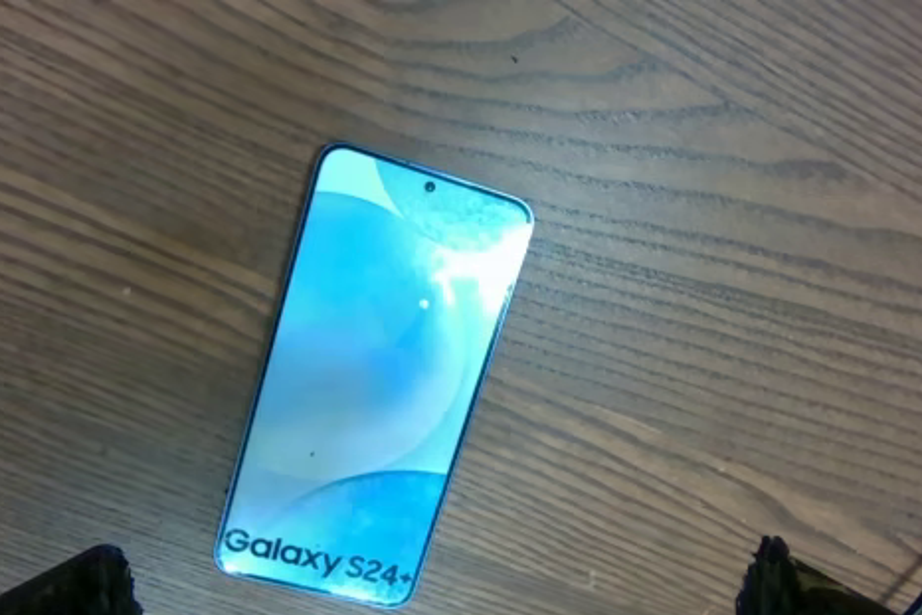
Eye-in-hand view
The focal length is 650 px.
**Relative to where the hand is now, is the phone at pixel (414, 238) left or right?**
left

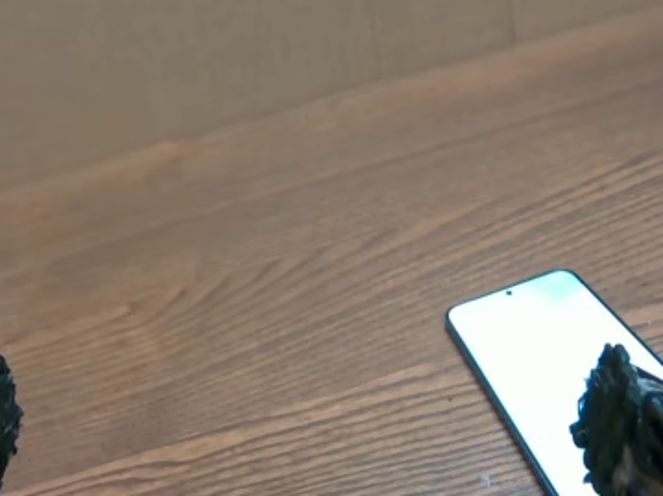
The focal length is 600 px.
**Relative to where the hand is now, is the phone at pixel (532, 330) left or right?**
right

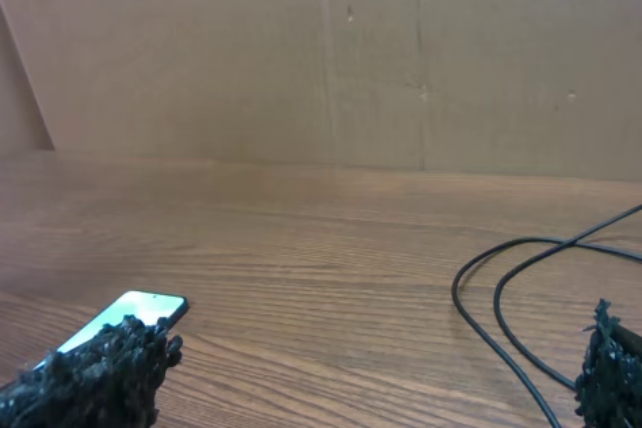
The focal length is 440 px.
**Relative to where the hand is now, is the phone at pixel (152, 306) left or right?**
left

